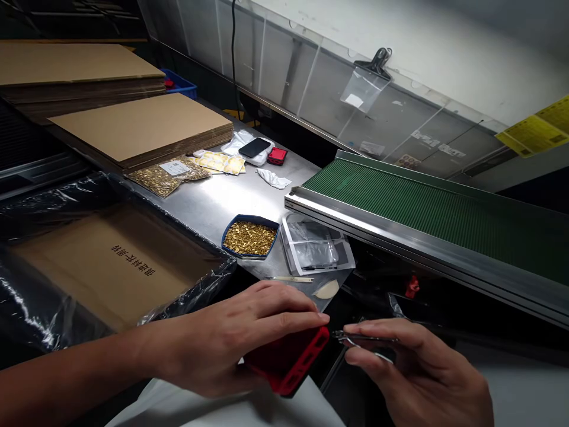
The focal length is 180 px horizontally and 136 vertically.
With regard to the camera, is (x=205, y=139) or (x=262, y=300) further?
(x=205, y=139)

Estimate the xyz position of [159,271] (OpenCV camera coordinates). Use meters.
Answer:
(-0.400, 0.247, 0.617)

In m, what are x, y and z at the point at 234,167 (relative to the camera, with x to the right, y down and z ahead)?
(-0.210, -0.260, 0.802)

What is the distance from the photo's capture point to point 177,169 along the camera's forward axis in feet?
2.309

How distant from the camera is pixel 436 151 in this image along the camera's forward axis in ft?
1.891

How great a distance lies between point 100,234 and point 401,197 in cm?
102.5

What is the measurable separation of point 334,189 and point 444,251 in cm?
35.5

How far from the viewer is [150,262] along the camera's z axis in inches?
24.83

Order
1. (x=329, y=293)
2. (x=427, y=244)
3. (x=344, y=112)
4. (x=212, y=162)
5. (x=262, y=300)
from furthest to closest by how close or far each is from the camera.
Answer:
(x=212, y=162) > (x=344, y=112) > (x=329, y=293) > (x=427, y=244) > (x=262, y=300)

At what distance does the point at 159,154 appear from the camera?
70.7 centimetres

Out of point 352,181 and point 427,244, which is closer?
point 427,244

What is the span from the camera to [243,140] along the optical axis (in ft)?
2.800

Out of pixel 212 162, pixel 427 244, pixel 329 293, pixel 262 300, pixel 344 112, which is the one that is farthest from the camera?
pixel 212 162

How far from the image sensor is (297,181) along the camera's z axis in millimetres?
848

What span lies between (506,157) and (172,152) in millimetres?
1089

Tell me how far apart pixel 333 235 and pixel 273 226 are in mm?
235

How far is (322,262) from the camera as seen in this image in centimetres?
63.8

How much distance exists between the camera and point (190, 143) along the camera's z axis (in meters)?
0.760

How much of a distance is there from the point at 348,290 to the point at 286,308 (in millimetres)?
1163

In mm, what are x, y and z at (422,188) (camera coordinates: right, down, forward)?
(473, -115, 599)

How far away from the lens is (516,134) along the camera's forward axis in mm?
352

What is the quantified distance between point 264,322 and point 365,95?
2.560 ft

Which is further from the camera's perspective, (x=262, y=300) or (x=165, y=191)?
(x=165, y=191)
